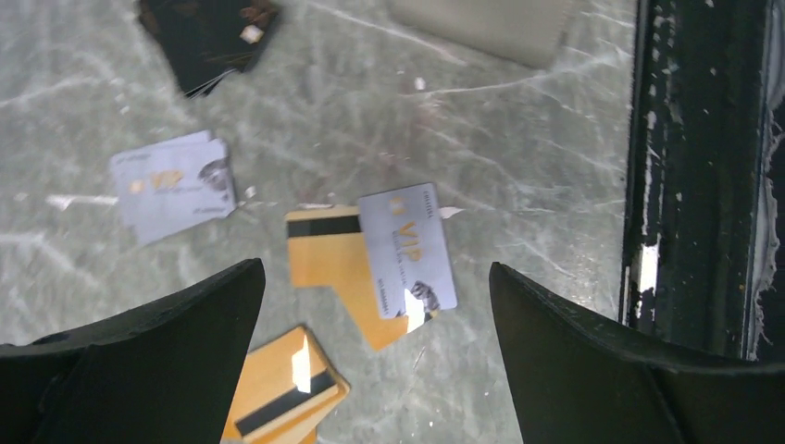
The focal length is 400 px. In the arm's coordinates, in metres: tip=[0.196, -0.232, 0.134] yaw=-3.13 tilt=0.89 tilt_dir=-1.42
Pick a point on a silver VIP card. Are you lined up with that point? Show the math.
Silver VIP card: at (408, 248)
Where the gripper would land if lowered straight down: (415, 249)
Gap right in the picture ≈ -0.004 m
Gap up in the picture ≈ 0.000 m
Picture right, in the arm's axes = (cos(yaw), sin(yaw)) = (cos(-3.13), sin(-3.13)) = (-1.000, -0.012)
Picture up, in the arm's axes = (-sin(yaw), cos(yaw)) = (0.012, -1.000)
Move = gap right * picture right + gap up * picture up = -0.004 * (-1.000, -0.012) + 0.000 * (0.012, -1.000) = (0.004, 0.000) m
Goal = tip + move = (0.196, -0.232) + (0.004, 0.000) = (0.200, -0.232) m
Length of the move = sqrt(0.004^2 + 0.000^2) = 0.004 m
Lined up (within 0.02 m)? 0.004 < 0.02, so yes
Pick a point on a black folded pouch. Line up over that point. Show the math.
Black folded pouch: at (208, 38)
Where the gripper would land if lowered straight down: (415, 249)
Gap right in the picture ≈ -0.149 m
Gap up in the picture ≈ 0.149 m
Picture right, in the arm's axes = (cos(yaw), sin(yaw)) = (cos(-3.13), sin(-3.13)) = (-1.000, -0.012)
Picture up, in the arm's axes = (-sin(yaw), cos(yaw)) = (0.012, -1.000)
Move = gap right * picture right + gap up * picture up = -0.149 * (-1.000, -0.012) + 0.149 * (0.012, -1.000) = (0.151, -0.147) m
Goal = tip + move = (0.196, -0.232) + (0.151, -0.147) = (0.347, -0.379) m
Length of the move = sqrt(0.151^2 + (-0.147)^2) = 0.211 m
Lined up already (within 0.02 m)? 0.211 >= 0.02, so no
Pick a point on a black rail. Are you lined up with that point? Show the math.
Black rail: at (694, 185)
Where the gripper would land if lowered straight down: (415, 249)
Gap right in the picture ≈ 0.174 m
Gap up in the picture ≈ 0.043 m
Picture right, in the arm's axes = (cos(yaw), sin(yaw)) = (cos(-3.13), sin(-3.13)) = (-1.000, -0.012)
Picture up, in the arm's axes = (-sin(yaw), cos(yaw)) = (0.012, -1.000)
Move = gap right * picture right + gap up * picture up = 0.174 * (-1.000, -0.012) + 0.043 * (0.012, -1.000) = (-0.173, -0.045) m
Goal = tip + move = (0.196, -0.232) + (-0.173, -0.045) = (0.023, -0.277) m
Length of the move = sqrt((-0.173)^2 + (-0.045)^2) = 0.179 m
Lined up (within 0.02 m)? 0.179 >= 0.02, so no
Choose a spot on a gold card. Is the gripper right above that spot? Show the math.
Gold card: at (325, 268)
Where the gripper would land if lowered straight down: (415, 249)
Gap right in the picture ≈ -0.063 m
Gap up in the picture ≈ -0.015 m
Picture right, in the arm's axes = (cos(yaw), sin(yaw)) = (cos(-3.13), sin(-3.13)) = (-1.000, -0.012)
Picture up, in the arm's axes = (-sin(yaw), cos(yaw)) = (0.012, -1.000)
Move = gap right * picture right + gap up * picture up = -0.063 * (-1.000, -0.012) + (-0.015) * (0.012, -1.000) = (0.063, 0.016) m
Goal = tip + move = (0.196, -0.232) + (0.063, 0.016) = (0.259, -0.216) m
Length of the move = sqrt(0.063^2 + 0.016^2) = 0.065 m
Lined up (within 0.02 m)? 0.065 >= 0.02, so no
